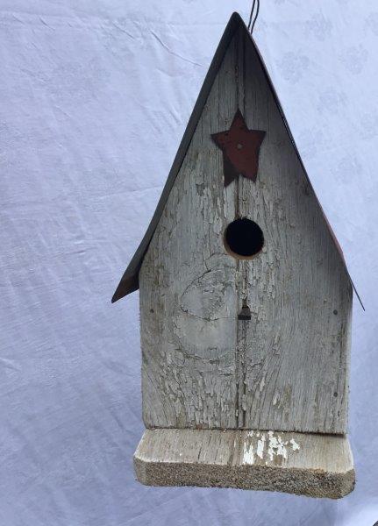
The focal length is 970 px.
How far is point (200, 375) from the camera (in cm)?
90.1
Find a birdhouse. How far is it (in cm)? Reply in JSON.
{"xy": [242, 301], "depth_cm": 87.3}
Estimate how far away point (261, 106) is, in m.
0.82
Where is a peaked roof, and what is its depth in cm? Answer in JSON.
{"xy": [182, 149], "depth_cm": 83.1}
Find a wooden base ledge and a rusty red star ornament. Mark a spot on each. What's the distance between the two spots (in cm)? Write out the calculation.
Wooden base ledge: at (246, 460), depth ≈ 86.1 cm
Rusty red star ornament: at (239, 149), depth ≈ 83.1 cm
Difference across the image ≈ 27.3 cm
Depth difference = 86.1 − 83.1 = 3.0 cm
Distance = √(difference across the image² + depth difference²) = √(27.3² + 3.0²) = 27.5 cm
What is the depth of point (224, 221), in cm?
85.1
